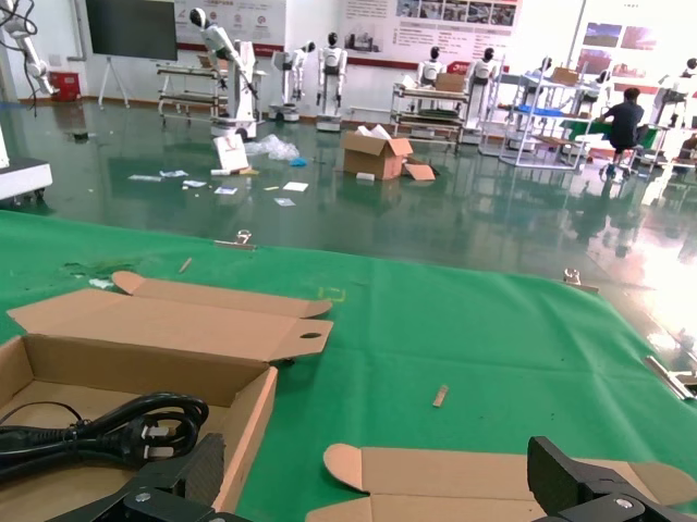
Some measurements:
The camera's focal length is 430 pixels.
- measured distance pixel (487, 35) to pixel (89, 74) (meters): 5.27
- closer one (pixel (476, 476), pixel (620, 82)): pixel (476, 476)
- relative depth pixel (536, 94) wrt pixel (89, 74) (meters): -0.90
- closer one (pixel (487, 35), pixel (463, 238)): pixel (463, 238)
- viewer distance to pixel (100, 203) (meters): 3.07
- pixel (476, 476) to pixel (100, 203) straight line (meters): 3.39
